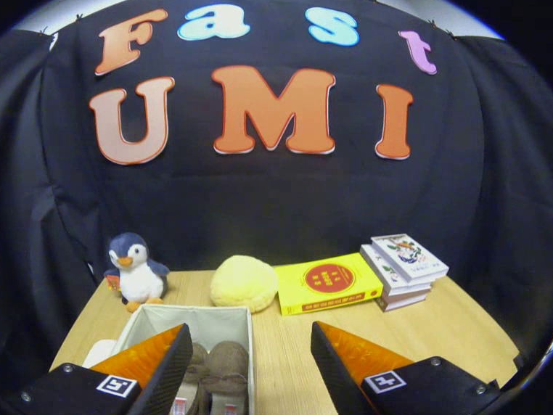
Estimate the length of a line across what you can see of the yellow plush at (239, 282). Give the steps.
True size ~ 15.6 cm
Opposite edges: (212, 277), (276, 290)
Size in the image = sqrt((276 - 212)**2 + (290 - 277)**2) = 65 px
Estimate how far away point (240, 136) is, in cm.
64.2
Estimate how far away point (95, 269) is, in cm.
83.4
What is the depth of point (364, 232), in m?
0.81
